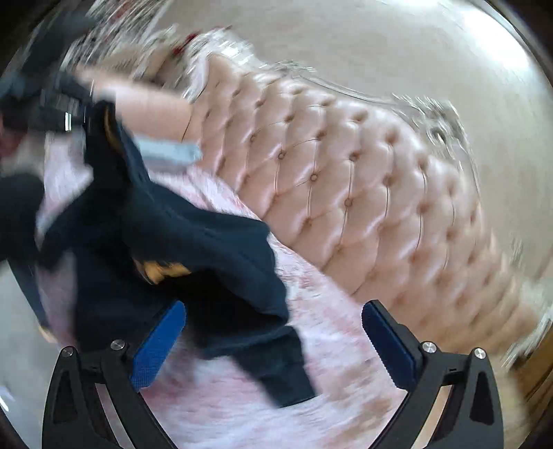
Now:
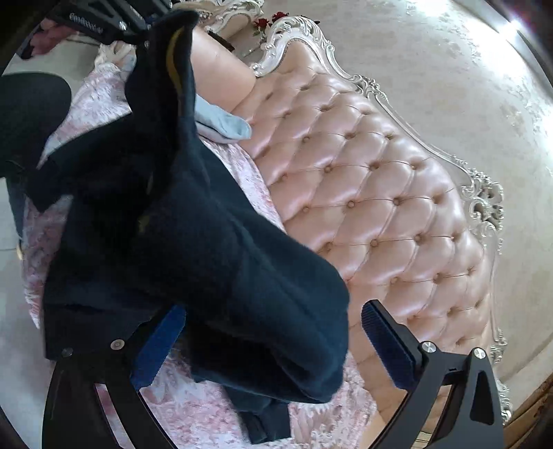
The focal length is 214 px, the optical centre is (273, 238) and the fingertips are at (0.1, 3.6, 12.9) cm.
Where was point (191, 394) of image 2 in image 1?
[210, 373]
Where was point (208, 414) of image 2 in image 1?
[231, 387]
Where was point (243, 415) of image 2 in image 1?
[264, 381]
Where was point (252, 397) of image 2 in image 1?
[264, 361]
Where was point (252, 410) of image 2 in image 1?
[269, 373]
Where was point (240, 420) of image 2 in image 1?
[263, 387]
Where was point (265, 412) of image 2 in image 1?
[286, 373]
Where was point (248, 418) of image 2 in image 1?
[270, 382]
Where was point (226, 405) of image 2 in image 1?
[246, 376]
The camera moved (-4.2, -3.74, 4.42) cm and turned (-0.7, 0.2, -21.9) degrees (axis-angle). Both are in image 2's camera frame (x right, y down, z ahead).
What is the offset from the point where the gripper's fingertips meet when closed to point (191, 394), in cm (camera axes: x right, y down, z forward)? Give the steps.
Same point in image 1: (210, 373)
Lens distortion: too large to triangulate
Estimated depth ≈ 14.9 cm
Right of the camera ≈ -7.6 cm
Down from the camera ≈ 14.6 cm
Offset = (right, down, depth) − fingertips = (-7.6, 14.6, 14.9) − (0.1, 3.6, 12.9) = (-7.7, 11.0, 2.0) cm
Would the fingertips close on that exact spot? no
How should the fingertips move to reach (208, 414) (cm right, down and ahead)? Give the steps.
Same point in image 1: (231, 387)
Lens distortion: too large to triangulate
Estimated depth ≈ 14.5 cm
Right of the camera ≈ -6.2 cm
Down from the camera ≈ 16.8 cm
Offset = (right, down, depth) − fingertips = (-6.2, 16.8, 14.5) − (0.1, 3.6, 12.9) = (-6.3, 13.2, 1.6) cm
Would the fingertips close on that exact spot? no
